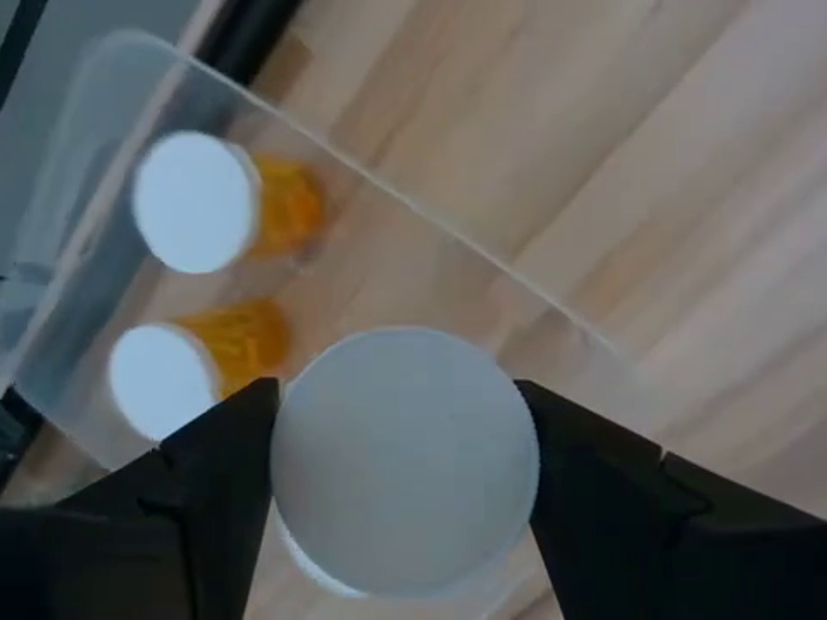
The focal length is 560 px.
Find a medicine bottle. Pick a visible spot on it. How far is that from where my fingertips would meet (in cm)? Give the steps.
Where the fingertips would meet: at (400, 413), depth ≈ 11.0 cm
Medicine bottle: at (400, 452), depth ≈ 8.7 cm
Forward = object depth − fingertip depth = 8.7 − 11.0 = -2.3 cm
Right of the fingertips ≈ -0.2 cm
Down from the fingertips ≈ 0.2 cm
Total distance = √(forward² + right² + down²) = √((-2.3)² + (-0.2)² + 0.2²) = 2.3 cm
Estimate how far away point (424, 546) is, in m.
0.085
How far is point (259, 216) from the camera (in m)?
0.175
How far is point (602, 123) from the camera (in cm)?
19.6
